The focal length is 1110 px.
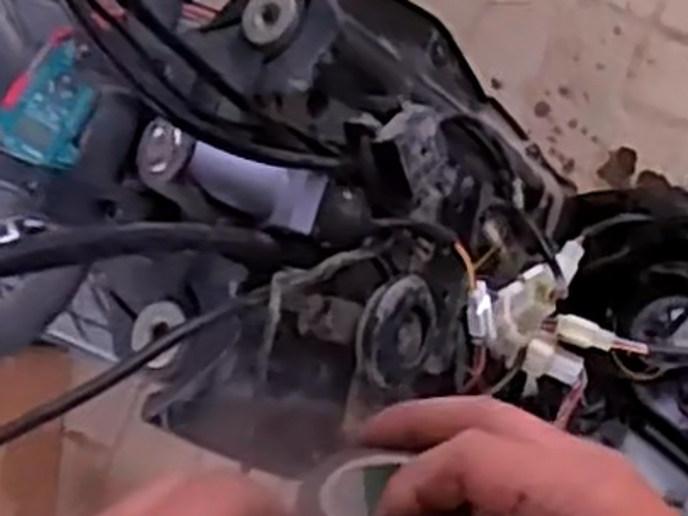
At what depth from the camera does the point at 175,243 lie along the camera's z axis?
0.49 metres

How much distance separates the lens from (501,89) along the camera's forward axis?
134.6 cm

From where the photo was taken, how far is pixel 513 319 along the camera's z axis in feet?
2.17

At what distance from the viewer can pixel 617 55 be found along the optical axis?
1.31 m

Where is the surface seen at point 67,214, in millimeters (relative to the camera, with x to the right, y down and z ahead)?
(-121, -20, 513)

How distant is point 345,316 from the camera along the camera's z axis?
59.3 centimetres

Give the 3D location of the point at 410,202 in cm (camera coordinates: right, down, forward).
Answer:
(3.7, -3.1, 61.8)

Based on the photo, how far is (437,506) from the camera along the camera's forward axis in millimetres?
348

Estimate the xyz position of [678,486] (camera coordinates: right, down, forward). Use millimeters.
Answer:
(247, 169, 811)

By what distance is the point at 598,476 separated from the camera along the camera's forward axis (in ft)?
1.09

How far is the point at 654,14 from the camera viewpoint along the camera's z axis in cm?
129.6

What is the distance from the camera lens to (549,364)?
27.67 inches
